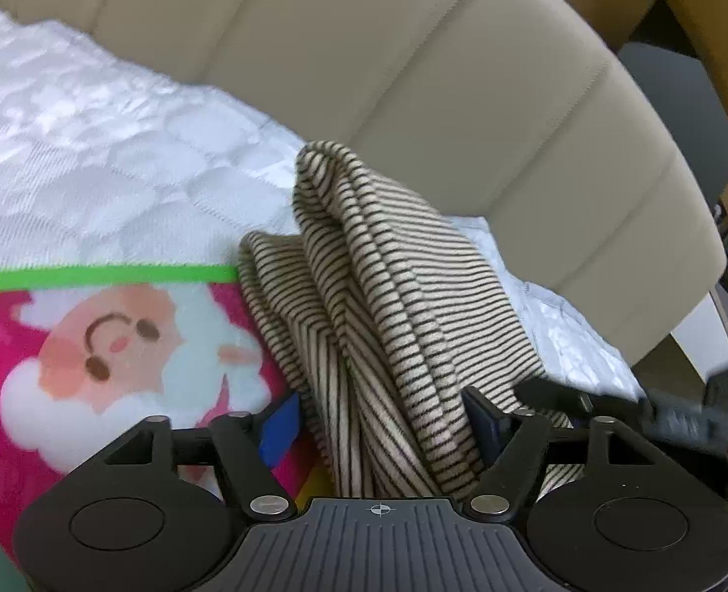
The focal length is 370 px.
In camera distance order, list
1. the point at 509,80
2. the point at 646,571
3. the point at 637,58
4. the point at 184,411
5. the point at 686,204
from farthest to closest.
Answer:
the point at 637,58 → the point at 686,204 → the point at 509,80 → the point at 184,411 → the point at 646,571

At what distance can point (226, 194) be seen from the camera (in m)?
0.240

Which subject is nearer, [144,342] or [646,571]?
[646,571]

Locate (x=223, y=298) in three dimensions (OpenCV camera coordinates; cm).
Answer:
(-6.9, 0.1, 17.4)

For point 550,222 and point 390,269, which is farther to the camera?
point 550,222

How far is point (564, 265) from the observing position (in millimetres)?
470

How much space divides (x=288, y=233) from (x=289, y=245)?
85mm

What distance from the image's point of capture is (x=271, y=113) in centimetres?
35.1

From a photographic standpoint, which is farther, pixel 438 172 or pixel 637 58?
pixel 637 58

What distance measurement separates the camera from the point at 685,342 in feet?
2.369

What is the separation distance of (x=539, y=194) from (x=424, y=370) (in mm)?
378

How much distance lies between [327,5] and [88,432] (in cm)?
38.5

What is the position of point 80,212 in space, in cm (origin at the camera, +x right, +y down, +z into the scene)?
(-15.4, -4.6, 15.6)

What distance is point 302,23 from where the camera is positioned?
29.6 centimetres

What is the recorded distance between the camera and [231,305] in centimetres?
17.4

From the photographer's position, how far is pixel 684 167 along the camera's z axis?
386 mm

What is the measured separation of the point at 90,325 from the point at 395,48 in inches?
13.83

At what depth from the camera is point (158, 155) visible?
8.78 inches

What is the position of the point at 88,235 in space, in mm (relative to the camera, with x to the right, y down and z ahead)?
(-141, -32, 152)

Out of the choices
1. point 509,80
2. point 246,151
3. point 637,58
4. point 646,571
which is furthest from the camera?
point 637,58

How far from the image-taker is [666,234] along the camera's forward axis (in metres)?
0.437

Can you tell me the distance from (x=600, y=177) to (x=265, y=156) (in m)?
0.397

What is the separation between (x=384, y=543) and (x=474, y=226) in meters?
0.392
